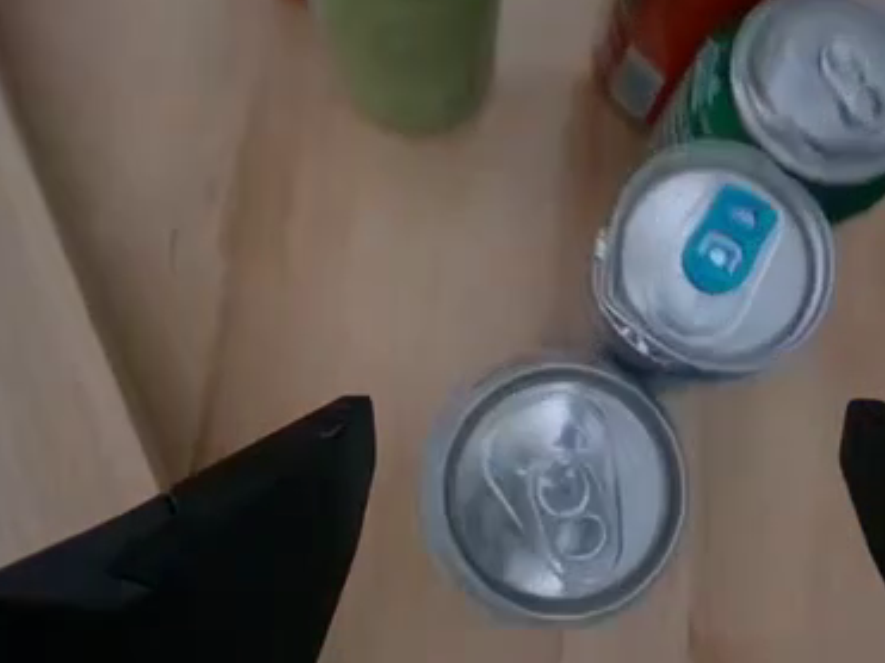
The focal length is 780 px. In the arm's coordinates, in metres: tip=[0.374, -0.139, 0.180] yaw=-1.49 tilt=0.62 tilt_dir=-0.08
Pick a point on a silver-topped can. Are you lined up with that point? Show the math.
Silver-topped can: pixel (559, 492)
Spot straight below the gripper: (561, 464)
Offset right in the picture ~ 0.000 m
Offset up in the picture ~ -0.006 m
Picture right, in the arm's axes = (cos(yaw), sin(yaw)) = (cos(-1.49), sin(-1.49)) = (0.081, -0.997)
Picture up, in the arm's axes = (-sin(yaw), cos(yaw)) = (0.997, 0.081)
Move = offset right * picture right + offset up * picture up = 0.000 * (0.081, -0.997) + (-0.006) * (0.997, 0.081) = (-0.006, 0.000) m
Goal = tip + move = (0.374, -0.139) + (-0.006, 0.000) = (0.368, -0.139) m
Distance to move = sqrt((-0.006)**2 + 0.000**2) = 0.006 m
Lined up (within 0.02 m)? 0.006 < 0.02, so yes
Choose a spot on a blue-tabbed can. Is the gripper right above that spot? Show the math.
Blue-tabbed can: pixel (716, 258)
Spot straight below the gripper: (561, 464)
Offset right in the picture ~ 0.032 m
Offset up in the picture ~ 0.044 m
Picture right, in the arm's axes = (cos(yaw), sin(yaw)) = (cos(-1.49), sin(-1.49)) = (0.081, -0.997)
Picture up, in the arm's axes = (-sin(yaw), cos(yaw)) = (0.997, 0.081)
Move = offset right * picture right + offset up * picture up = 0.032 * (0.081, -0.997) + 0.044 * (0.997, 0.081) = (0.046, -0.028) m
Goal = tip + move = (0.374, -0.139) + (0.046, -0.028) = (0.420, -0.167) m
Distance to move = sqrt(0.046**2 + (-0.028)**2) = 0.054 m
Lined up (within 0.02 m)? 0.054 >= 0.02, so no
